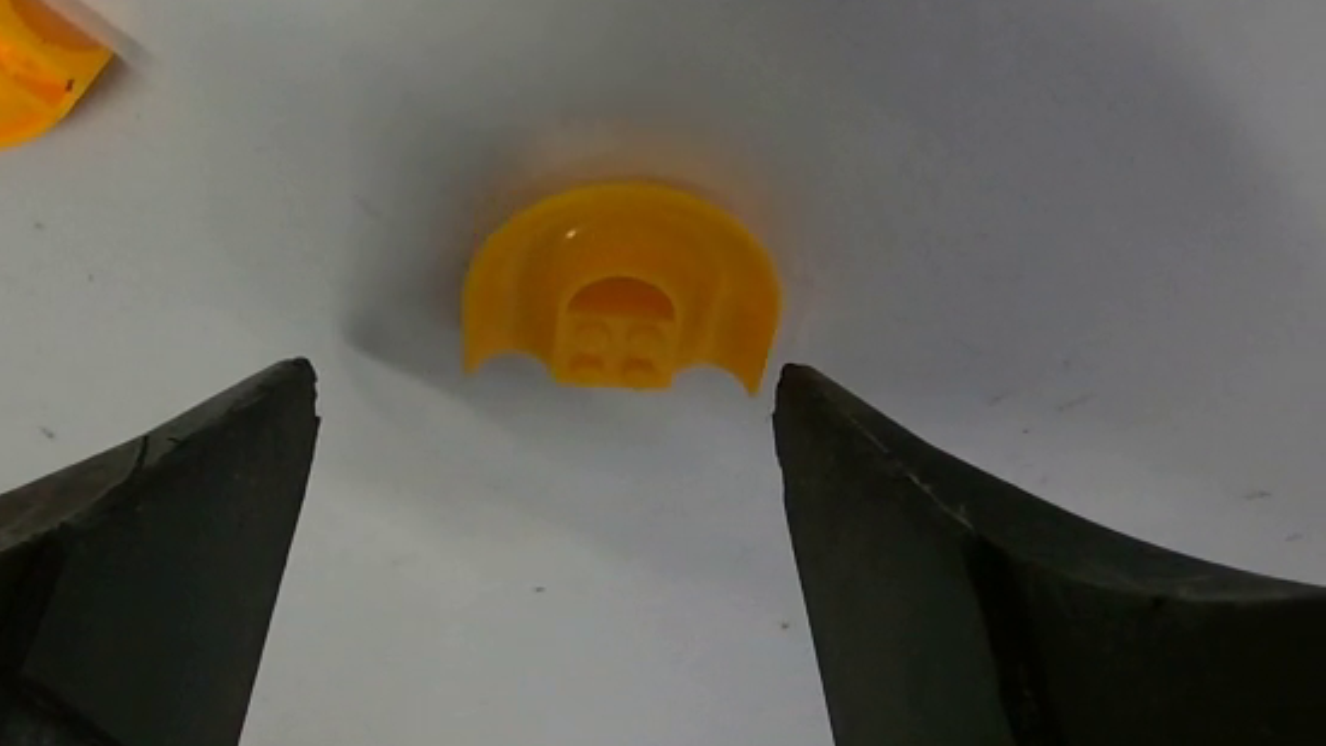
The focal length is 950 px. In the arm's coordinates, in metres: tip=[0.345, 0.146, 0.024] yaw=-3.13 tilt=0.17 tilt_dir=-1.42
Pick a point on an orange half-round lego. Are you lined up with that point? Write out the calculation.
Orange half-round lego: pixel (622, 285)
Spot straight below the gripper: (541, 376)
Error right in the picture ≈ 0.013 m
Error up in the picture ≈ 0.016 m
Picture right, in the arm's axes = (cos(yaw), sin(yaw)) = (cos(-3.13), sin(-3.13)) = (-1.000, -0.012)
Picture up, in the arm's axes = (-sin(yaw), cos(yaw)) = (0.012, -1.000)
Move = error right × picture right + error up × picture up = 0.013 × (-1.000, -0.012) + 0.016 × (0.012, -1.000) = (-0.013, -0.016) m
Goal = tip + move = (0.345, 0.146) + (-0.013, -0.016) = (0.332, 0.130) m
Distance to move = √((-0.013)² + (-0.016)²) = 0.021 m
Lined up (within 0.02 m)? 0.021 ≥ 0.02, so no
